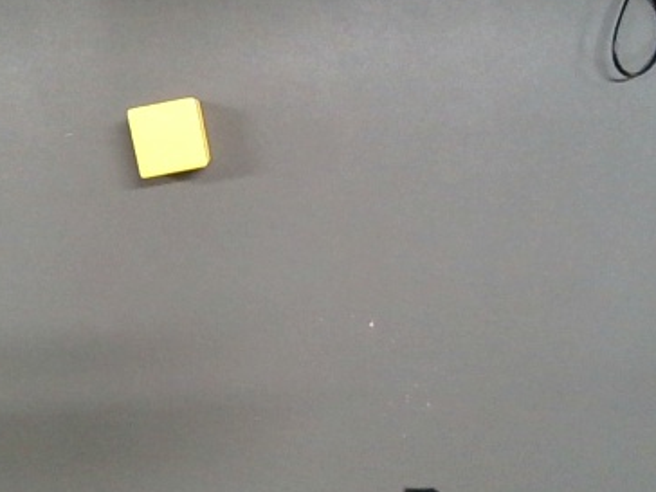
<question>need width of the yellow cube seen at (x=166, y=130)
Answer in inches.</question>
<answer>around 2.0 inches</answer>
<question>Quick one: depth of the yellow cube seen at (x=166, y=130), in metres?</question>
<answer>around 0.500 metres</answer>
